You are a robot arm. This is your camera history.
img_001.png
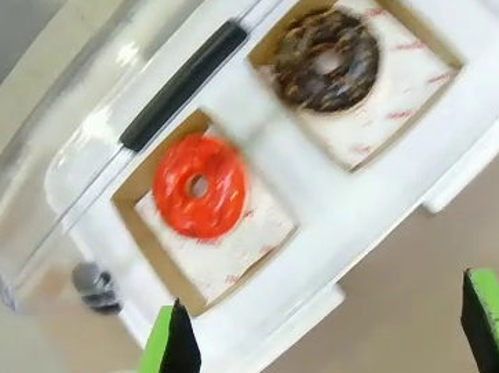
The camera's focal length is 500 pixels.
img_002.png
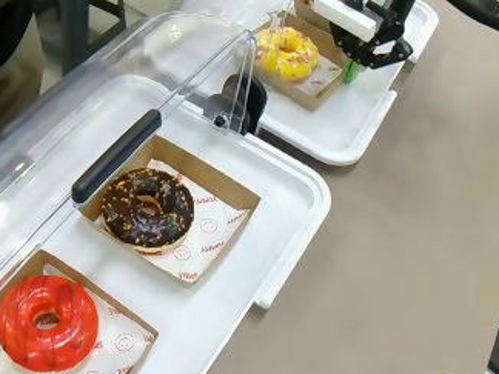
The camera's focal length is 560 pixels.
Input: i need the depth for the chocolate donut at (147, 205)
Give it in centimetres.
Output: Roughly 55.0 cm.
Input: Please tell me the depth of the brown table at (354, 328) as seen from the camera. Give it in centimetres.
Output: That's 55.3 cm.
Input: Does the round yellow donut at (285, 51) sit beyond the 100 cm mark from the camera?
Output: nope
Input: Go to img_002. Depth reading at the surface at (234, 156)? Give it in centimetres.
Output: Somewhere near 63.8 cm.
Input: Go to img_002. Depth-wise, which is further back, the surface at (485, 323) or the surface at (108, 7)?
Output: The surface at (108, 7) is further away.
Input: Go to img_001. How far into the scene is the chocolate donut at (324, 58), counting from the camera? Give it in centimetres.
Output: The depth is 40.1 cm.
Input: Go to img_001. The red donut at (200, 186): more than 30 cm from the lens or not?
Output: yep
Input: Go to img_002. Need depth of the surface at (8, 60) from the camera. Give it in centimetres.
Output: Close to 84.1 cm.
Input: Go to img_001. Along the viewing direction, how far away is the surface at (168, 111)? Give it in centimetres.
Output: I'd say 26.1 cm.
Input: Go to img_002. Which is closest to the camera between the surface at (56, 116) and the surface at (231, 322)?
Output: Pretty sure it's the surface at (56, 116).
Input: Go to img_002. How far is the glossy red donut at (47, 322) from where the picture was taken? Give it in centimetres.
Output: I'd say 46.2 cm.
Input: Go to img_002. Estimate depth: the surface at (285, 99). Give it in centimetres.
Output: Looks like 71.5 cm.
